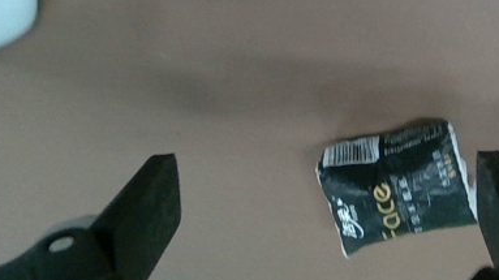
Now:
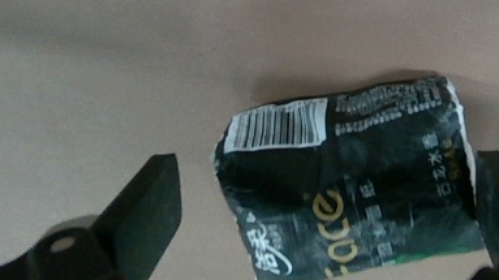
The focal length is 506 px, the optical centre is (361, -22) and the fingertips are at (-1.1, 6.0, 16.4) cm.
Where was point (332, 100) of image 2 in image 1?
[382, 136]
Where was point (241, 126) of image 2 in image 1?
[331, 153]
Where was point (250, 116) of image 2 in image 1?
[335, 147]
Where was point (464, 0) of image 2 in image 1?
[454, 75]
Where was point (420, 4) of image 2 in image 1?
[429, 79]
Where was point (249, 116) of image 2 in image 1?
[334, 147]
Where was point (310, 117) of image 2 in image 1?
[370, 147]
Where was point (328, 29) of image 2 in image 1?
[378, 95]
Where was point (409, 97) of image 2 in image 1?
[425, 132]
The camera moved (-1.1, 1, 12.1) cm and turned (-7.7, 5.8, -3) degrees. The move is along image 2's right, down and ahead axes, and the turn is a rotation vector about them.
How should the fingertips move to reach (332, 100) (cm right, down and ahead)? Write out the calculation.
Same point in image 1: (382, 136)
Lens distortion: small
With the camera's turn undone = (382, 136) rotated by (7.7, -5.8, 3) degrees = (325, 64)
Disparity in y = 64 - 100 = -36 px
Pixels from centre = 64 - (-22) = 86 px
Depth = (focal length * move down - pixels from centre * move ahead) / disparity = (506 * 1 - 86 * 12.1) / (-36) = (506 - 1040.6) / (-36) = -534.6 / (-36) = 14.9 cm
Right of the camera = (x - centre x) * depth / focal length = (332 - 361) * 14.9 / 506 = -0.9 cm
Down from the camera = (y - centre y) * depth / focal length = (100 - (-22)) * 14.9 / 506 = 3.6 cm
Offset = (right, down, depth) - fingertips = (-0.9, 3.6, 14.9) - (-1.1, 6.0, 16.4) = (0.2, -2.4, -1.5) cm
Between the fingers? no
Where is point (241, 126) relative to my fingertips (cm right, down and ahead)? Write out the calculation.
Same point in image 1: (331, 153)
Lens distortion: small
With the camera's turn undone = (331, 153) rotated by (7.7, -5.8, 3) degrees = (274, 78)
Disparity in y = 78 - 126 = -48 px
Pixels from centre = 78 - (-22) = 100 px
Depth = (focal length * move down - pixels from centre * move ahead) / disparity = (506 * 1 - 100 * 12.1) / (-48) = (506 - 1210) / (-48) = -704 / (-48) = 14.7 cm
Right of the camera = (x - centre x) * depth / focal length = (241 - 361) * 14.7 / 506 = -3.5 cm
Down from the camera = (y - centre y) * depth / focal length = (126 - (-22)) * 14.7 / 506 = 4.3 cm
Offset = (right, down, depth) - fingertips = (-3.5, 4.3, 14.7) - (-1.1, 6.0, 16.4) = (-2.4, -1.7, -1.7) cm
Between the fingers? no
